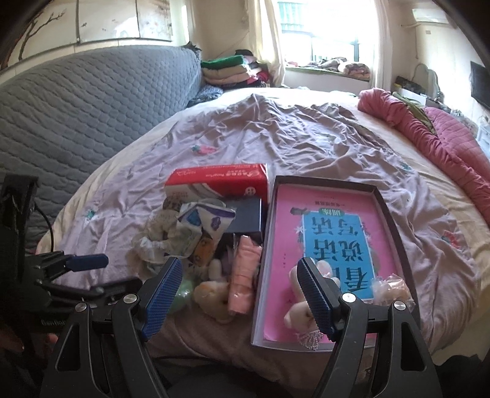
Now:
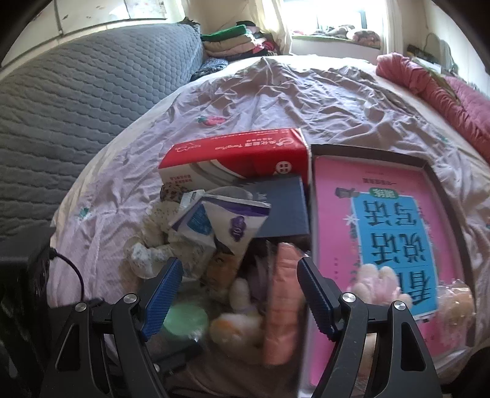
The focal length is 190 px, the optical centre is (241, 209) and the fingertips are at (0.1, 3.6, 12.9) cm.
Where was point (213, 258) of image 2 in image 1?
[200, 240]
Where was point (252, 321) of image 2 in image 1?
[222, 284]
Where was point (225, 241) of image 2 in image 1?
[207, 230]
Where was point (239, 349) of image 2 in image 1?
[212, 303]
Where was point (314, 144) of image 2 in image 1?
[278, 175]
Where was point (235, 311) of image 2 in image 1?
[211, 279]
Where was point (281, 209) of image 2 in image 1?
[244, 216]
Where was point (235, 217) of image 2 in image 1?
[215, 217]
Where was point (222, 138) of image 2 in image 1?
[211, 168]
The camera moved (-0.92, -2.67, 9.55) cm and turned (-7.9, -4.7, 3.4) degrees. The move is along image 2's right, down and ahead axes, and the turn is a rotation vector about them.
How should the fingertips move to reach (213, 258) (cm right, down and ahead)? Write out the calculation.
Same point in image 1: (200, 240)
Lens distortion: small
With the camera's turn undone = (200, 240) rotated by (7.9, 4.7, -3.4) degrees = (218, 215)
Shift in y = 215 - 258 = -43 px
Pixels from centre = 215 - 209 = 6 px
Depth = (focal length × move down - pixels from centre × move ahead) / shift = (190 × (-2.67) - 6 × 9.55) / (-43) = (-507.3 - 57.3) / (-43) = -564.6 / (-43) = 13.1 cm
Right of the camera = (x - centre x) × depth / focal length = (213 - 241) × 13.1 / 190 = -1.9 cm
Down from the camera = (y - centre y) × depth / focal length = (258 - 209) × 13.1 / 190 = 3.4 cm
From the fingertips = (right, down, depth) - fingertips = (-1.9, 3.4, 13.1) - (0.1, 3.6, 12.9) = (-2.0, -0.2, 0.2) cm
Between the fingers? maybe
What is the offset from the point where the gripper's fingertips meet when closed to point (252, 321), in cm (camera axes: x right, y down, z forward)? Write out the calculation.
Same point in image 1: (222, 284)
Lens distortion: too large to triangulate
Depth ≈ 12.6 cm
Right of the camera ≈ 0.8 cm
Down from the camera ≈ 8.5 cm
From the fingertips = (right, down, depth) - fingertips = (0.8, 8.5, 12.6) - (0.1, 3.6, 12.9) = (0.7, 4.9, -0.3) cm
Between the fingers? no
